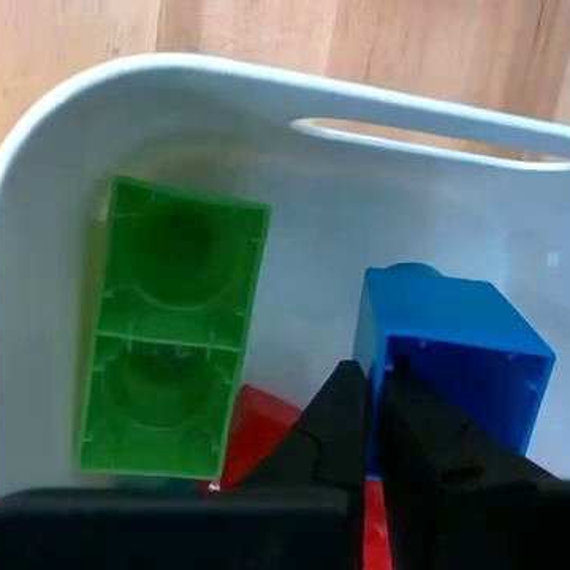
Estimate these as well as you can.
How far away from the viewer does the blue block located at (455,357) sit?

102mm.

Is the green block located at (170,342)'s width under 15mm?

No.

Which has the lower depth value, the green block located at (170,342) or the white tray located at (8,238)?

The white tray.

Find the real distance, not the image one, between the green block located at (170,342) and the white tray located at (8,238).

43mm.

Next: overall length of the green block located at (170,342).

60mm.

